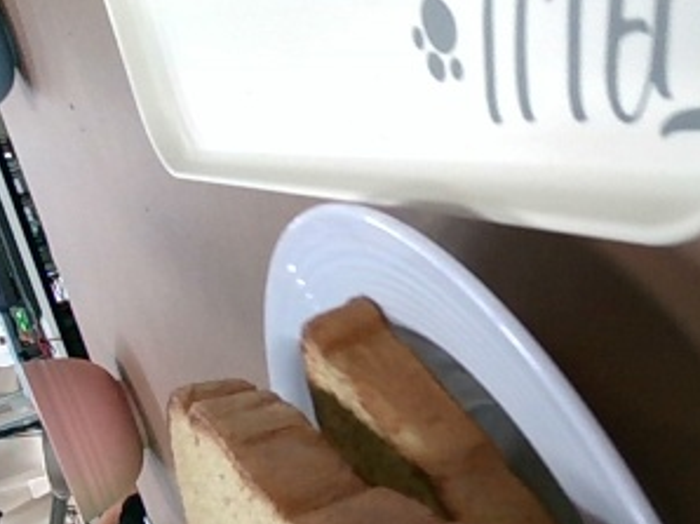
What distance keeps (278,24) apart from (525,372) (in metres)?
0.173

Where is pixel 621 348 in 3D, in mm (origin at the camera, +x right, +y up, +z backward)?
(56, -18, -182)

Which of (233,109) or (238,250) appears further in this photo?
(238,250)

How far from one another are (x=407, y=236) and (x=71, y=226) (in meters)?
0.904

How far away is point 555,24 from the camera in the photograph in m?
0.169

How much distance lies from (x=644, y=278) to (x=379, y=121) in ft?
0.336

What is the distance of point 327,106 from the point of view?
11.01 inches

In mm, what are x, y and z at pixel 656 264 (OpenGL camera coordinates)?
(57, 0, -165)

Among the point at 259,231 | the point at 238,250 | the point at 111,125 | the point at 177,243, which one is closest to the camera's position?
the point at 259,231

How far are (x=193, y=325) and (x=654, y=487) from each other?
446 mm

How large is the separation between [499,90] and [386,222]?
0.122 ft

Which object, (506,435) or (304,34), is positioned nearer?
(506,435)

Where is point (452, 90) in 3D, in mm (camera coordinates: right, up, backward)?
(24, 39, -210)

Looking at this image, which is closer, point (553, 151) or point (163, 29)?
point (553, 151)

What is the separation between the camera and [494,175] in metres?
0.202

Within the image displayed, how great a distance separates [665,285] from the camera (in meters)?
0.164

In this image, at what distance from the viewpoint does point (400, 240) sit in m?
0.184

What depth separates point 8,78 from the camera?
0.945 m

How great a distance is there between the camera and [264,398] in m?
0.231

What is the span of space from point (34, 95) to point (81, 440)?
357 mm

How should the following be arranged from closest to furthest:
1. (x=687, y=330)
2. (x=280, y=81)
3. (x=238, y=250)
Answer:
(x=687, y=330)
(x=280, y=81)
(x=238, y=250)

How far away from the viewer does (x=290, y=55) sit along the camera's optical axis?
0.294 meters

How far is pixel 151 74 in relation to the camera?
439mm
